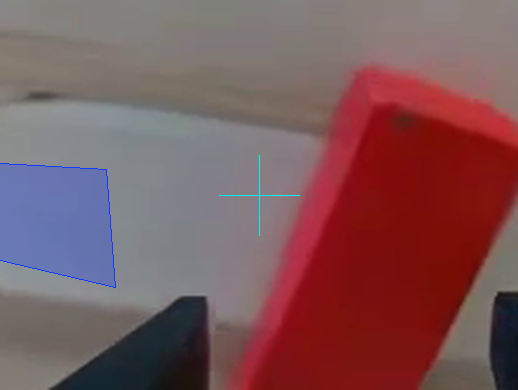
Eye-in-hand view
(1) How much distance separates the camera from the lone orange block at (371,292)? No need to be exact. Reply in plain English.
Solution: It's about 113 millimetres away.
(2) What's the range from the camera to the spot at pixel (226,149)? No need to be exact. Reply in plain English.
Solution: 116 millimetres from the camera.
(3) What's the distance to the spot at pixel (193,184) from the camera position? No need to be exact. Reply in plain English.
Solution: The camera is 119 millimetres from the spot at pixel (193,184).
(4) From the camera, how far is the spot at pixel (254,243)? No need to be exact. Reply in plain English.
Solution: Approximately 124 millimetres.
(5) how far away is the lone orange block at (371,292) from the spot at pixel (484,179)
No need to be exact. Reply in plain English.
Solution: Around 24 millimetres, point to point.
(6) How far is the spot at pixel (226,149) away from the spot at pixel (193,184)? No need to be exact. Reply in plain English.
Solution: 8 millimetres
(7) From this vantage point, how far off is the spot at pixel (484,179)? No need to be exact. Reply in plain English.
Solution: Its depth is about 104 millimetres.
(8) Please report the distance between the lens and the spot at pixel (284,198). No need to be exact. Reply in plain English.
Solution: About 120 millimetres.
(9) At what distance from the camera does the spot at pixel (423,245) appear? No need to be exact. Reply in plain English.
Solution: I'd estimate 109 millimetres.
